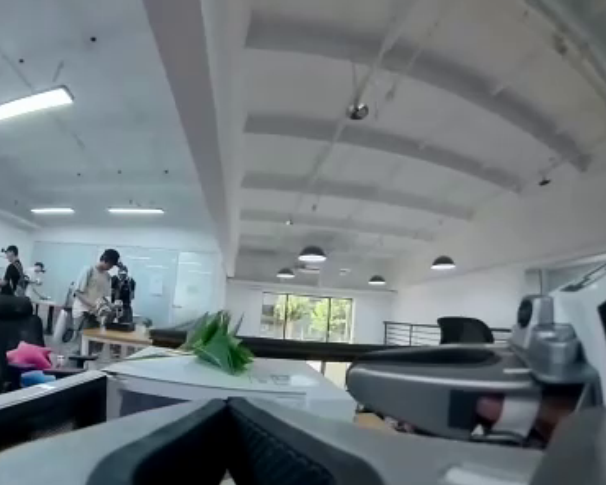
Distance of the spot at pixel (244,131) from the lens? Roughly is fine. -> Roughly 3.28 meters
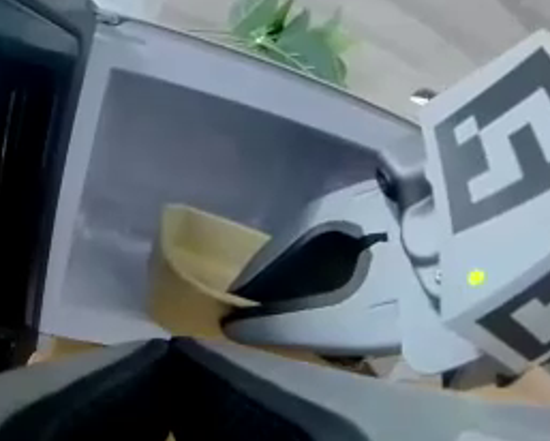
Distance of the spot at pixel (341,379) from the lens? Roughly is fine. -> Roughly 0.08 meters
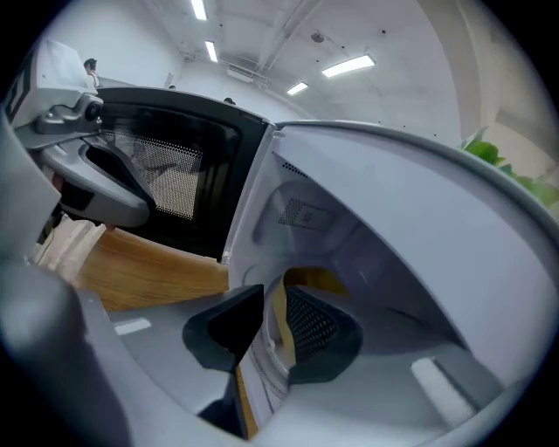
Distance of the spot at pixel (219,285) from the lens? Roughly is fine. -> Roughly 0.20 meters
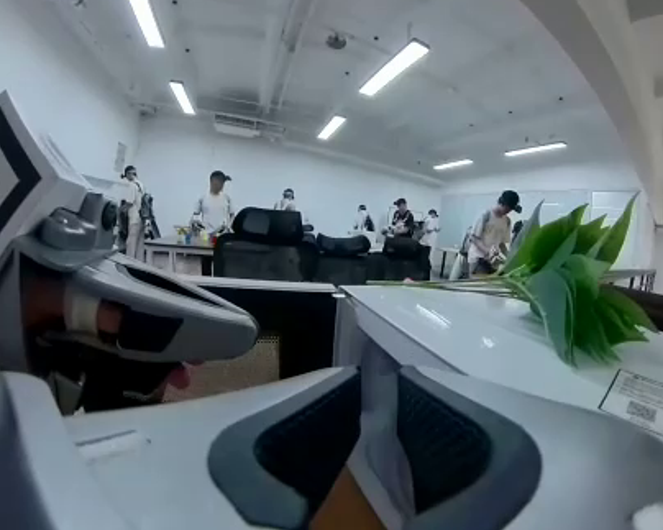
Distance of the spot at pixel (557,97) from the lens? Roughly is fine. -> Roughly 2.27 meters
